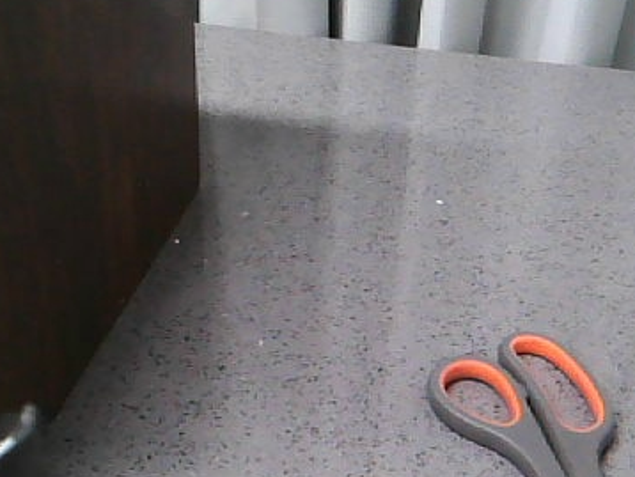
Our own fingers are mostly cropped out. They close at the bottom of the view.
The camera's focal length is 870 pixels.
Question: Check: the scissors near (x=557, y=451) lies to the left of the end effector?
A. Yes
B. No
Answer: B

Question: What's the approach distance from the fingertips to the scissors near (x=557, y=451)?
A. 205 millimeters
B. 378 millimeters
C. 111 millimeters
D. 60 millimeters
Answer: A

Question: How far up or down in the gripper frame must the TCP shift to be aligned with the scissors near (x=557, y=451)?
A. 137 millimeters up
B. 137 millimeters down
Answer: B

